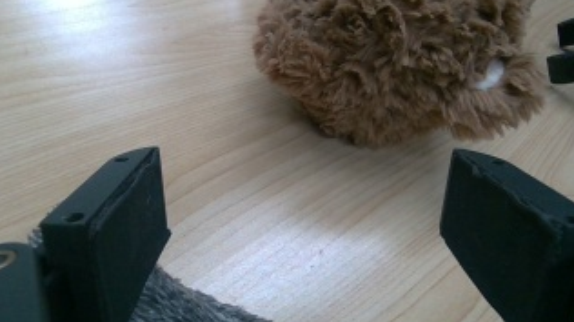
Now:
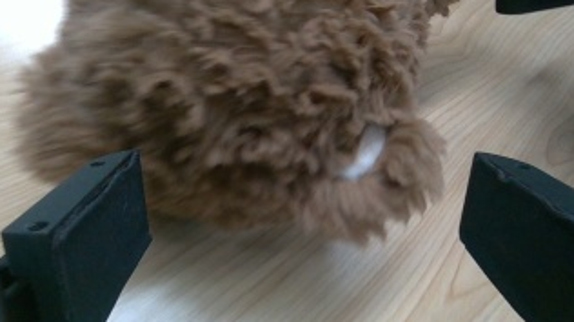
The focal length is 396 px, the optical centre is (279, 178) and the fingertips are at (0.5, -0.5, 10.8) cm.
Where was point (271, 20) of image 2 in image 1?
out of view
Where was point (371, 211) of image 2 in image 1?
[498, 109]
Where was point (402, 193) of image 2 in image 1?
[519, 99]
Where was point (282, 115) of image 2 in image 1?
[448, 37]
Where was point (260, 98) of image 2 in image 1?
[438, 24]
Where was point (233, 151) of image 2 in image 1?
[415, 59]
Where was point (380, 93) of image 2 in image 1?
[505, 34]
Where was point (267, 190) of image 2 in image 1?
[426, 93]
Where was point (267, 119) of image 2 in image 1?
[439, 39]
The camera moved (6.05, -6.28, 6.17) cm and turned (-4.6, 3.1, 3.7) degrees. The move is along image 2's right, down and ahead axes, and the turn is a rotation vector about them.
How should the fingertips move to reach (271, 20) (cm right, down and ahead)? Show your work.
In image 1: out of view, so can't triangulate
Depth by eye ≈ 12.5 cm
Right of the camera = (x − centre x) × depth ÷ focal length = (271 − 279) × 12.5 ÷ 396 = -0.3 cm
Down from the camera = (y − centre y) × depth ÷ focal length = (20 − 178) × 12.5 ÷ 396 = -5.0 cm
Offset = (right, down, depth) − fingertips = (-0.3, -5.0, 12.5) − (0.5, -0.5, 10.8) = (-0.8, -4.5, 1.7) cm
Would closing now pinch that exact spot? no
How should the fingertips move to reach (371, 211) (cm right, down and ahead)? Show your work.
In image 1: (498, 109)
Lens distortion: small
Corrected for the turn = (498, 109) rotated by (4.6, -3.1, -3.7) degrees = (469, 65)
Parallax in y = 65 − 211 = -146 px
Pixels from centre = 65 − 178 = -113 px
Depth = (focal length × move down − pixels from centre × move ahead) ÷ parallax = (396 × (-6.28) − (-113) × 6.17) ÷ (-146) = (-2486.88 − (-697.21)) ÷ (-146) = -1789.67 ÷ (-146) = 12.3 cm
Right of the camera = (x − centre x) × depth ÷ focal length = (371 − 279) × 12.3 ÷ 396 = 2.9 cm
Down from the camera = (y − centre y) × depth ÷ focal length = (211 − 178) × 12.3 ÷ 396 = 1.0 cm
Offset = (right, down, depth) − fingertips = (2.9, 1.0, 12.3) − (0.5, -0.5, 10.8) = (2.4, 1.5, 1.5) cm
Would closing now pinch that exact spot? no
